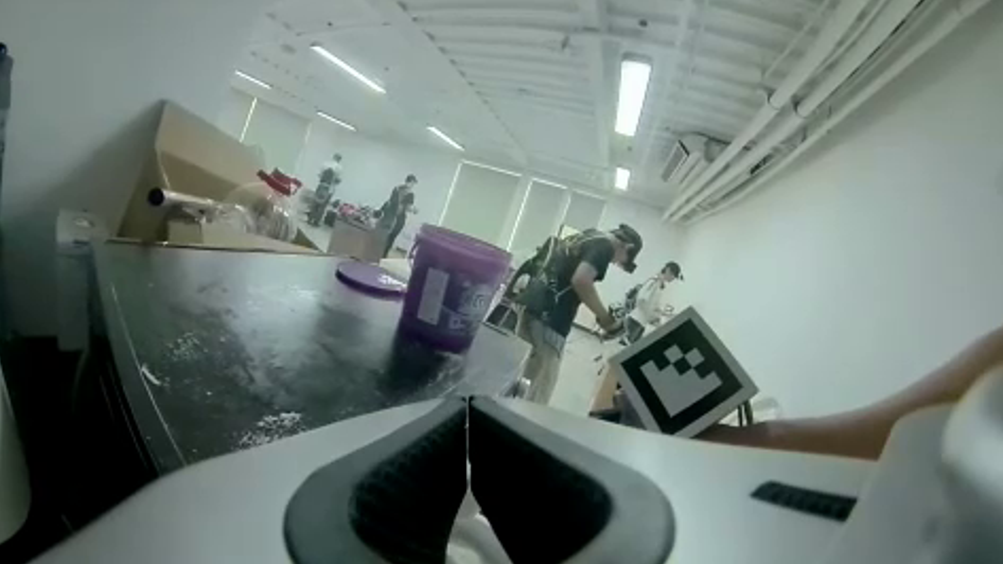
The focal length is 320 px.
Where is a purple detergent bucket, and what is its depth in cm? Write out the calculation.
Position in the image: (454, 283)
Edges: (410, 278), (490, 305)
Size in pixels = √((490 − 410)² + (305 − 278)²) = 84 px
Real size ≈ 13.2 cm
Distance = focal length × real size / size in pixels = 320 × 13.2 / 84 = 50.3 cm
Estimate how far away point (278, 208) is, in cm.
85.8
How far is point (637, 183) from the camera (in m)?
4.071
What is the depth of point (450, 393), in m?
0.348
